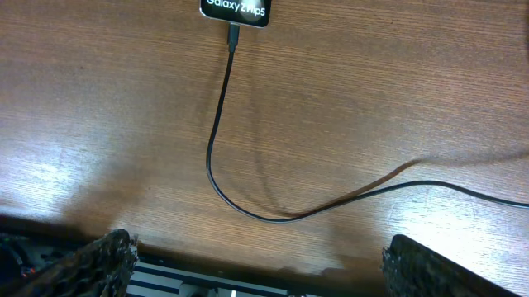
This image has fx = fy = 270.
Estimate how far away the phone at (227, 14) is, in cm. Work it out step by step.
True size ≈ 6.7 cm
Edge pixels: (202, 14), (269, 14)
Size in the image = 269 − 202 = 67 px
Depth = focal length × true size ÷ size in the image = 270 × 6.7 ÷ 67 = 27.0 cm
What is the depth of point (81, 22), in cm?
30.1
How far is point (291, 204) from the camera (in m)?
0.306
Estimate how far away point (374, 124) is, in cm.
28.1
